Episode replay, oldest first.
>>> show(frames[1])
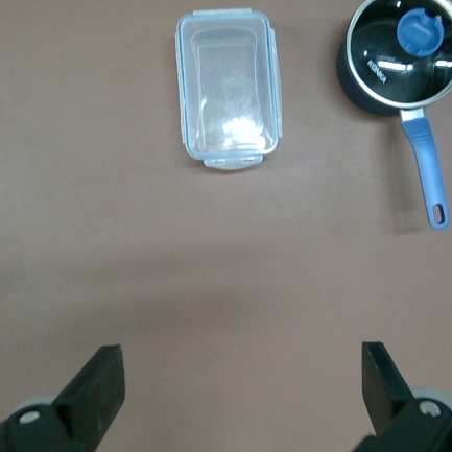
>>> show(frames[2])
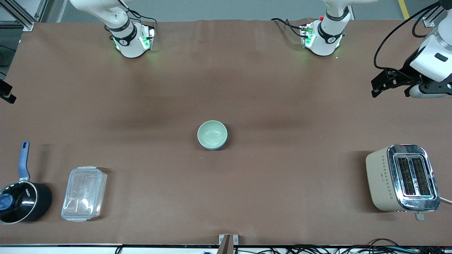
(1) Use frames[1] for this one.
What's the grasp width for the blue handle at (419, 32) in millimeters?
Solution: about 63 mm
